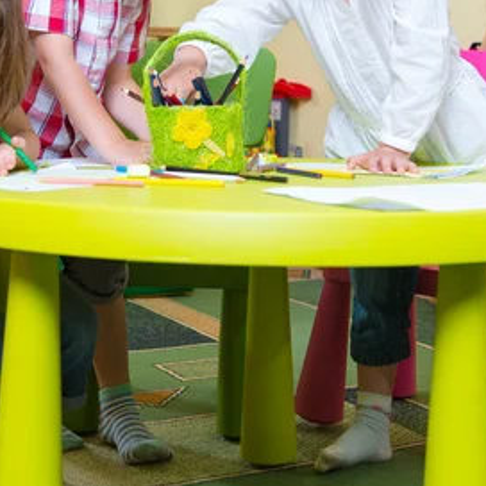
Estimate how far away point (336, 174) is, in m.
1.266
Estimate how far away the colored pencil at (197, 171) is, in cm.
120.6
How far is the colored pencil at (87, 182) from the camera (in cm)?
109.0
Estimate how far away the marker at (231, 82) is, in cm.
127.4
